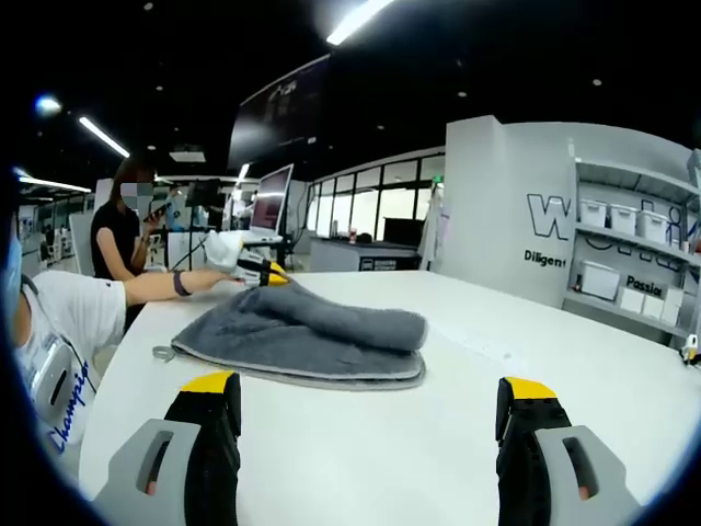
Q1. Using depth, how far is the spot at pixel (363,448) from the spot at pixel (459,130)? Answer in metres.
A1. 3.316 metres

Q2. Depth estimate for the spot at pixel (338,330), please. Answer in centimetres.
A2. 32.5 centimetres

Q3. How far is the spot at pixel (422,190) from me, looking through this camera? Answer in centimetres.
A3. 388.6 centimetres

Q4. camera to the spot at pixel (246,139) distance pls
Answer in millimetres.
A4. 743 millimetres

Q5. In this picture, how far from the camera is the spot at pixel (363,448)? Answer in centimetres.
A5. 16.2 centimetres

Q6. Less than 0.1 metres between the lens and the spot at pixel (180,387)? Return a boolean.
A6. false

